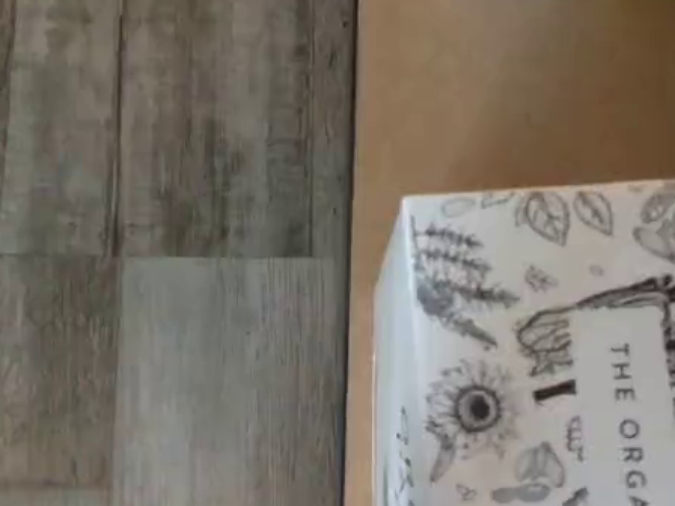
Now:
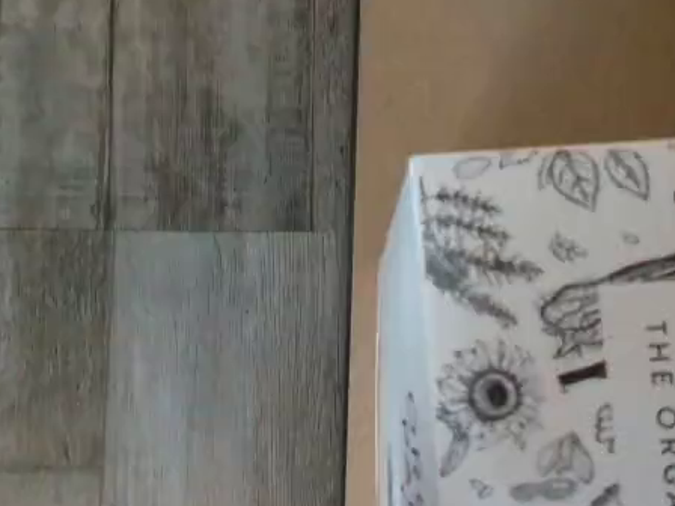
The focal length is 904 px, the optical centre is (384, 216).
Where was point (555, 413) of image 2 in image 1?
[530, 425]
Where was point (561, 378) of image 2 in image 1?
[536, 394]
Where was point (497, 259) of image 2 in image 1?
[479, 288]
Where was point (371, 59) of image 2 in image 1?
[367, 95]
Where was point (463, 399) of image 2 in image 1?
[449, 413]
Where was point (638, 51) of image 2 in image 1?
[619, 87]
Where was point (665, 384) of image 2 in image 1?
[627, 399]
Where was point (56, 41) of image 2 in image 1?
[67, 76]
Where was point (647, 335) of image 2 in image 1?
[611, 355]
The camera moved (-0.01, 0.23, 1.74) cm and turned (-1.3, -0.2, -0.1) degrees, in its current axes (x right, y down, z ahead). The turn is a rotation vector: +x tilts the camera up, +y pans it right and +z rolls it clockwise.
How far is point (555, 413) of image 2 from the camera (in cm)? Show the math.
Same point in image 1: (530, 425)
Lens distortion: small
Without the rotation = (530, 425) rotated by (1.3, 0.2, 0.1) degrees = (532, 404)
Disparity in x = 532 - 555 = -23 px
Pixels from centre = 532 - 384 = 148 px
Depth = (focal length * move right - pixels from centre * move ahead) / disparity = (904 * (-0.01) - 148 * 1.74) / (-23) = (-9.04 - 257.52) / (-23) = -266.56 / (-23) = 11.6 cm
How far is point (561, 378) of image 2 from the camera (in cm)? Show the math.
Same point in image 1: (536, 394)
Lens distortion: small
Without the rotation = (536, 394) rotated by (1.3, 0.2, 0.1) degrees = (538, 373)
Disparity in x = 538 - 561 = -23 px
Pixels from centre = 538 - 384 = 154 px
Depth = (focal length * move right - pixels from centre * move ahead) / disparity = (904 * (-0.01) - 154 * 1.74) / (-23) = (-9.04 - 267.96) / (-23) = -277 / (-23) = 12.0 cm
